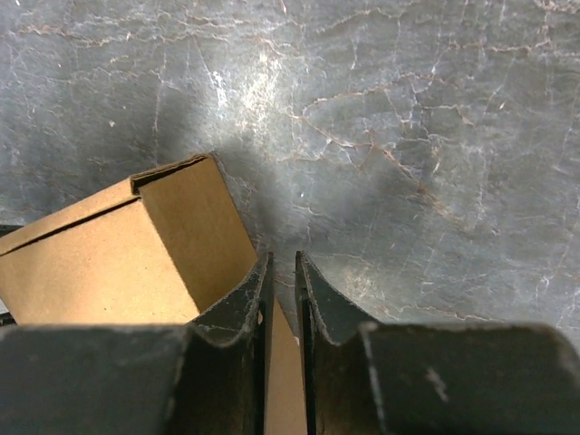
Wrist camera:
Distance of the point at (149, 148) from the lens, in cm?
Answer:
16.1 centimeters
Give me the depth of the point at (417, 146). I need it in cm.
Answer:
13.1 centimeters
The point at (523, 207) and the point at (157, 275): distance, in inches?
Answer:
5.2 inches
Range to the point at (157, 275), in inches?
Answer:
4.7 inches
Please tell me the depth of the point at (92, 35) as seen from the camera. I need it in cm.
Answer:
14.9 centimeters
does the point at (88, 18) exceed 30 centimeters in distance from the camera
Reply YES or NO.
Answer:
NO
